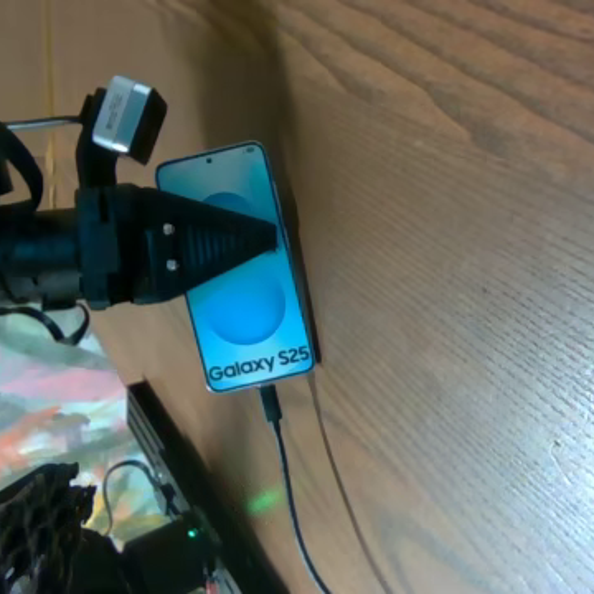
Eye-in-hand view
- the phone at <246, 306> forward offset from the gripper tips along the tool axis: 22.4 centimetres
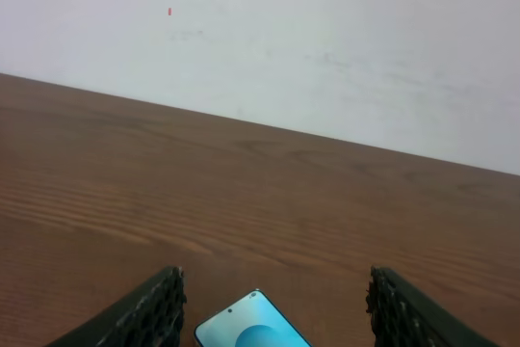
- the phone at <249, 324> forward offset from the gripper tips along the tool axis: 10.1 centimetres
